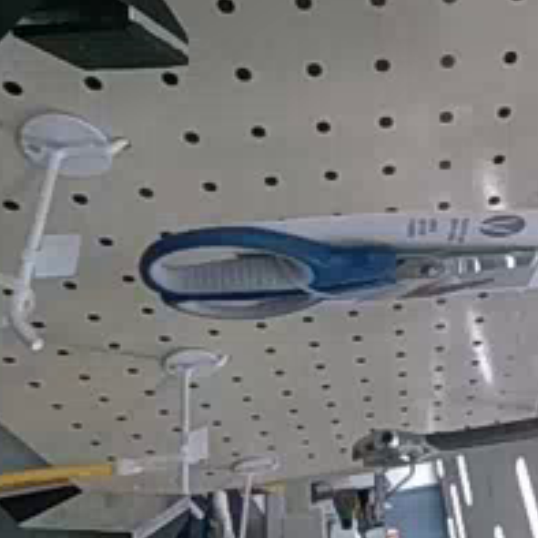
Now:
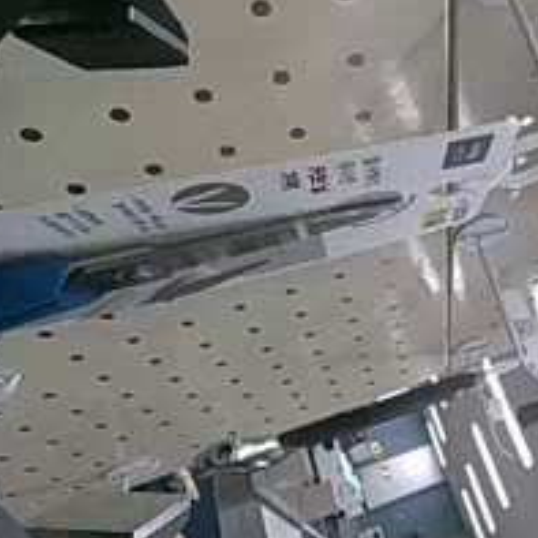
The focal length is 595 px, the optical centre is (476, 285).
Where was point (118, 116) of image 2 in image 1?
[388, 170]
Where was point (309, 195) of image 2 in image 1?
out of view
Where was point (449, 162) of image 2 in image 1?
out of view
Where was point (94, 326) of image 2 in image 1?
[295, 326]
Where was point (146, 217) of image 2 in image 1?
[459, 231]
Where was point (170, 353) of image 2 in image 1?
[334, 362]
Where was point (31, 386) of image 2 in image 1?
[229, 368]
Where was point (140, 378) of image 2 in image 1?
[303, 379]
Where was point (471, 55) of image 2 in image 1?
out of view
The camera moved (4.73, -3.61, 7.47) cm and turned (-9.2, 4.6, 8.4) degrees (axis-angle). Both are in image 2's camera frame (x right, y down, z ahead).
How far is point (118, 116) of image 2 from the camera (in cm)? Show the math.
Same point in image 1: (388, 170)
Lens distortion: small
Corrected for the turn = (388, 170) rotated by (9.2, -4.6, -8.4) degrees = (309, 83)
Disparity in x = 309 - 118 = 191 px
Pixels from centre = 309 - 476 = -167 px
Depth = (focal length * move right - pixels from centre * move ahead) / disparity = (595 * 4.73 - (-167) * 7.47) / 191 = (2814.35 - (-1247.49)) / 191 = 4061.84 / 191 = 21.3 cm
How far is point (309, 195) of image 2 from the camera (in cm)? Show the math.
Same point in image 1: out of view, so can't triangulate
Depth by eye: about 14.7 cm
